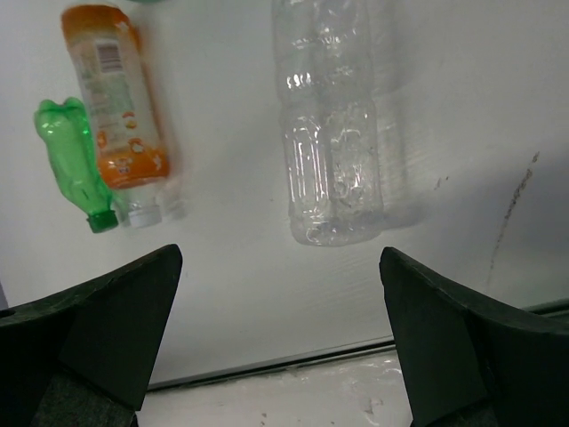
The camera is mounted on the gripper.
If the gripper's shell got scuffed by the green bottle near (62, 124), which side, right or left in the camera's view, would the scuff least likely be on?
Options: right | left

right

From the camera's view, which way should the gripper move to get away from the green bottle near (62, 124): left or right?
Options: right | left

right

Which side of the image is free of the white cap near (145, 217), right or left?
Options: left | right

right

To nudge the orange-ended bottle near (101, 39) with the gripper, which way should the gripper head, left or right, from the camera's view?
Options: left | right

left

